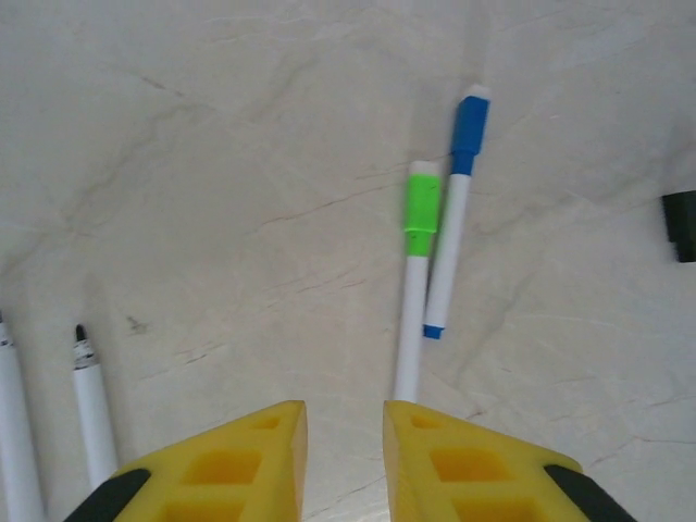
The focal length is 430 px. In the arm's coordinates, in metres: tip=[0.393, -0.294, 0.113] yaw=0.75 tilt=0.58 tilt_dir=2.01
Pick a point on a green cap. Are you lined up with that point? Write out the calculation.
Green cap: at (421, 209)
Going straight down, the gripper lands at: (302, 366)
Gap right in the image: about 0.049 m
Gap up in the image: about 0.065 m
Image right, in the arm's axes = (cos(yaw), sin(yaw)) = (cos(0.75), sin(0.75)) = (0.732, 0.682)
Image up, in the arm's axes = (-sin(yaw), cos(yaw)) = (-0.682, 0.732)
Move = gap right * image right + gap up * image up = 0.049 * (0.732, 0.682) + 0.065 * (-0.682, 0.732) = (-0.008, 0.081) m
Goal = tip + move = (0.393, -0.294) + (-0.008, 0.081) = (0.385, -0.213) m
Distance to move = sqrt((-0.008)^2 + 0.081^2) = 0.081 m
Lined up (within 0.02 m)? 0.081 >= 0.02, so no
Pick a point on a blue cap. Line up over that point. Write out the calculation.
Blue cap: at (470, 122)
Going straight down, the gripper lands at: (302, 366)
Gap right in the image: about 0.071 m
Gap up in the image: about 0.104 m
Image right, in the arm's axes = (cos(yaw), sin(yaw)) = (cos(0.75), sin(0.75)) = (0.732, 0.682)
Image up, in the arm's axes = (-sin(yaw), cos(yaw)) = (-0.682, 0.732)
Move = gap right * image right + gap up * image up = 0.071 * (0.732, 0.682) + 0.104 * (-0.682, 0.732) = (-0.019, 0.125) m
Goal = tip + move = (0.393, -0.294) + (-0.019, 0.125) = (0.374, -0.169) m
Distance to move = sqrt((-0.019)^2 + 0.125^2) = 0.126 m
Lined up before moving (within 0.02 m)? 0.126 >= 0.02, so no
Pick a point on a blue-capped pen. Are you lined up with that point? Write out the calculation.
Blue-capped pen: at (449, 250)
Going straight down, the gripper lands at: (302, 366)
Gap right in the image: about 0.062 m
Gap up in the image: about 0.049 m
Image right, in the arm's axes = (cos(yaw), sin(yaw)) = (cos(0.75), sin(0.75)) = (0.732, 0.682)
Image up, in the arm's axes = (-sin(yaw), cos(yaw)) = (-0.682, 0.732)
Move = gap right * image right + gap up * image up = 0.062 * (0.732, 0.682) + 0.049 * (-0.682, 0.732) = (0.012, 0.078) m
Goal = tip + move = (0.393, -0.294) + (0.012, 0.078) = (0.405, -0.216) m
Distance to move = sqrt(0.012^2 + 0.078^2) = 0.079 m
Lined up (within 0.02 m)? 0.079 >= 0.02, so no
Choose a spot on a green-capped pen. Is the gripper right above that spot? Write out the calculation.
Green-capped pen: at (411, 326)
Going straight down, the gripper lands at: (302, 366)
Gap right in the image: about 0.045 m
Gap up in the image: about 0.016 m
Image right, in the arm's axes = (cos(yaw), sin(yaw)) = (cos(0.75), sin(0.75)) = (0.732, 0.682)
Image up, in the arm's axes = (-sin(yaw), cos(yaw)) = (-0.682, 0.732)
Move = gap right * image right + gap up * image up = 0.045 * (0.732, 0.682) + 0.016 * (-0.682, 0.732) = (0.022, 0.042) m
Goal = tip + move = (0.393, -0.294) + (0.022, 0.042) = (0.415, -0.252) m
Distance to move = sqrt(0.022^2 + 0.042^2) = 0.047 m
Lined up (within 0.02 m)? 0.047 >= 0.02, so no
